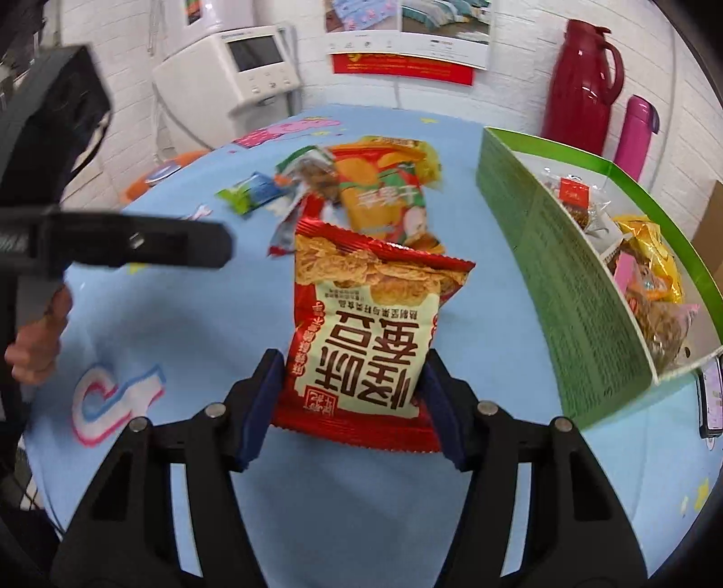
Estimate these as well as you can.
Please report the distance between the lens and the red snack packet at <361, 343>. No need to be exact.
0.11 metres
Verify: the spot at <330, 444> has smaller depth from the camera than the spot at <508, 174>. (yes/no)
yes
